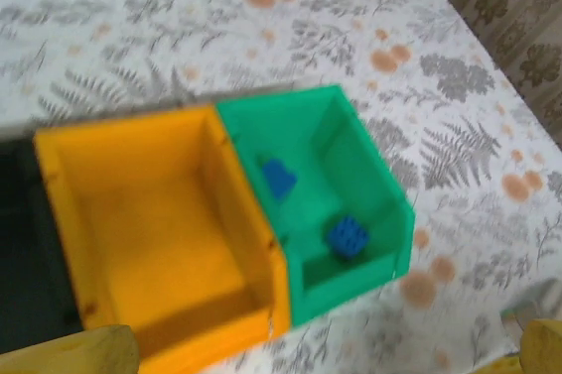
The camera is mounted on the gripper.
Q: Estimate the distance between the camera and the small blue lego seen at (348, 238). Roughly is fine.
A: 35 centimeters
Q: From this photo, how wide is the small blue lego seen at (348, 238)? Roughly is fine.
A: 4 centimeters
